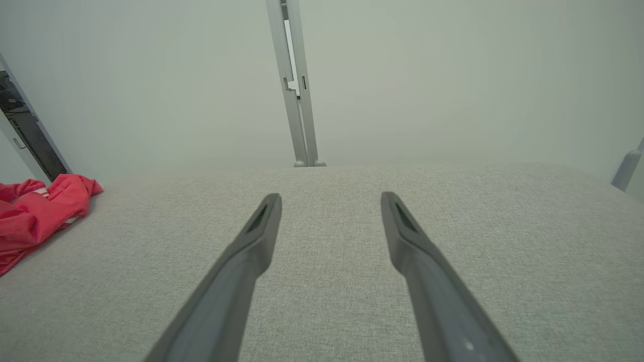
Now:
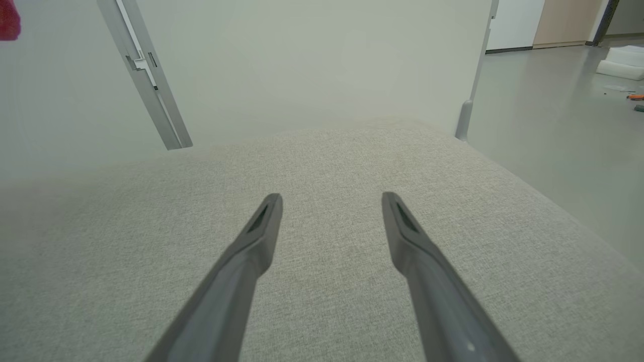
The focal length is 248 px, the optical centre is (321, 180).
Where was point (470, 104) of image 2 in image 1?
[636, 155]
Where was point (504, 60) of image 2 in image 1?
out of view
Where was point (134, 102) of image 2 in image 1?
[280, 117]
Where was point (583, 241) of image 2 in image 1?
out of view
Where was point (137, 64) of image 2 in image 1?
[289, 85]
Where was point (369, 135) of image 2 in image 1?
[535, 187]
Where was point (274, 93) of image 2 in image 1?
[404, 121]
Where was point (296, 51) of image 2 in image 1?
[436, 82]
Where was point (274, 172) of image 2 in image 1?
[432, 214]
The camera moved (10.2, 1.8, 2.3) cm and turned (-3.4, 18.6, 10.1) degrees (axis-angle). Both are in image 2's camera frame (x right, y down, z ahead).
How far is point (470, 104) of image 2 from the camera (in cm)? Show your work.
In image 1: (636, 155)
Lens distortion: too large to triangulate
Depth ≈ 90.5 cm
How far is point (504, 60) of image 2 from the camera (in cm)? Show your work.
In image 1: out of view, so can't triangulate
Depth ≈ 325.0 cm
